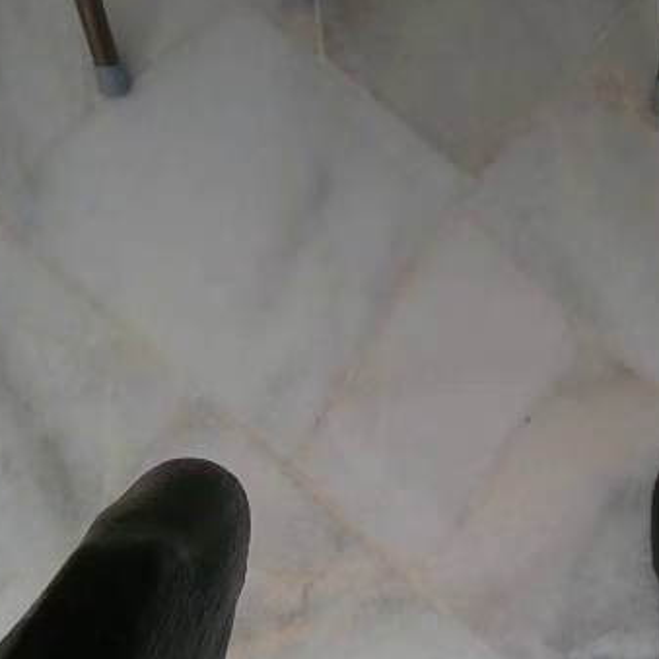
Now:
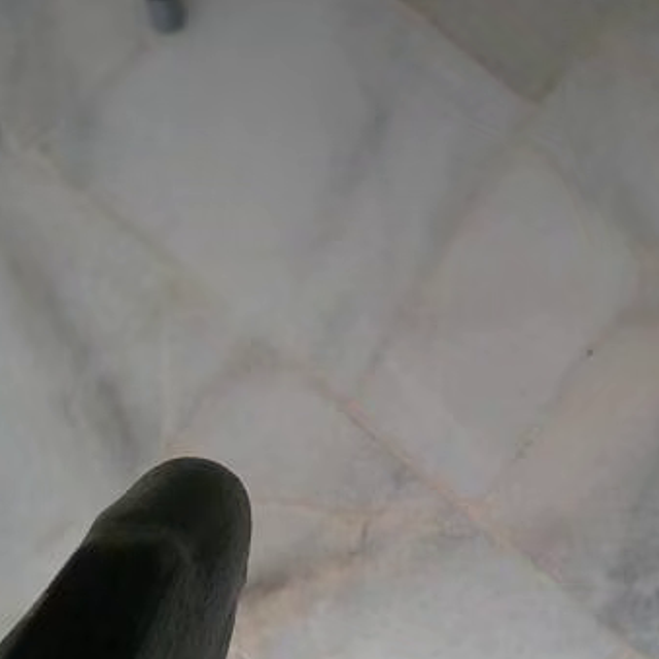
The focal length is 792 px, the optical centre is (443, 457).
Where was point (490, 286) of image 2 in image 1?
[431, 354]
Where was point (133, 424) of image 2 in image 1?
[74, 483]
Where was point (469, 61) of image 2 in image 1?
[412, 134]
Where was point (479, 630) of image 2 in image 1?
out of view
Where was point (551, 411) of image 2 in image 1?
[489, 477]
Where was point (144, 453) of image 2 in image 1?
[85, 512]
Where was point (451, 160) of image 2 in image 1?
[394, 229]
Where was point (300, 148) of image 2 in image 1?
[245, 214]
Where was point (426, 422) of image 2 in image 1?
[367, 487]
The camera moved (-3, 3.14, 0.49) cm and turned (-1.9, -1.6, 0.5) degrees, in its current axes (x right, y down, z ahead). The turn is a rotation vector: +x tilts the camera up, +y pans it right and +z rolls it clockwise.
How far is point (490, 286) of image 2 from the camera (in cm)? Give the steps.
Same point in image 1: (431, 354)
Lens distortion: small
With the camera's turn undone = (431, 354) rotated by (1.9, 1.6, -0.5) degrees = (452, 327)
Disparity in y = 327 - 286 = 41 px
Pixels from centre = 327 - 457 = -130 px
Depth = (focal length · move down - pixels from centre · move ahead) / disparity = (792 · 3.14 - (-130) · 0.49) / 41 = (2486.88 - (-63.7)) / 41 = 2550.58 / 41 = 62.2 cm
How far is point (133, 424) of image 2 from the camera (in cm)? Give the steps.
Same point in image 1: (74, 483)
Lens distortion: small
With the camera's turn undone = (74, 483) rotated by (1.9, 1.6, -0.5) degrees = (101, 460)
Disparity in y = 460 - 424 = 36 px
Pixels from centre = 460 - 457 = 3 px
Depth = (focal length · move down - pixels from centre · move ahead) / disparity = (792 · 3.14 - 3 · 0.49) / 36 = (2486.88 - 1.47) / 36 = 2485.41 / 36 = 69.0 cm
